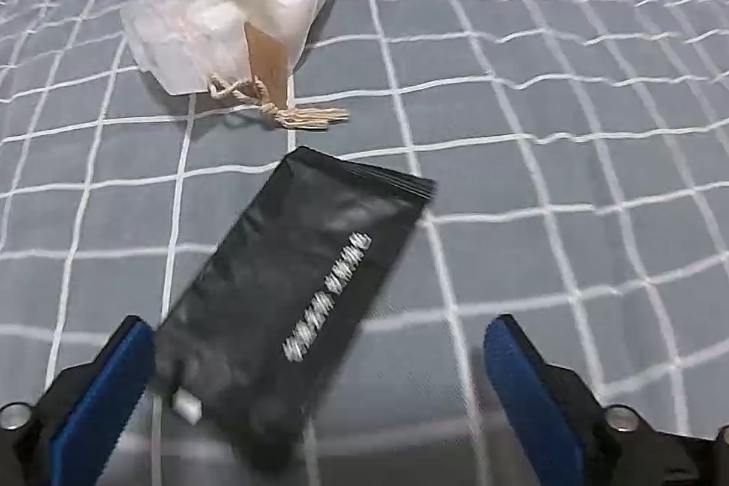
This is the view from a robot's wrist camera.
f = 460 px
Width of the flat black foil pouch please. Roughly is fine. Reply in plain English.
Approximately 2 inches.
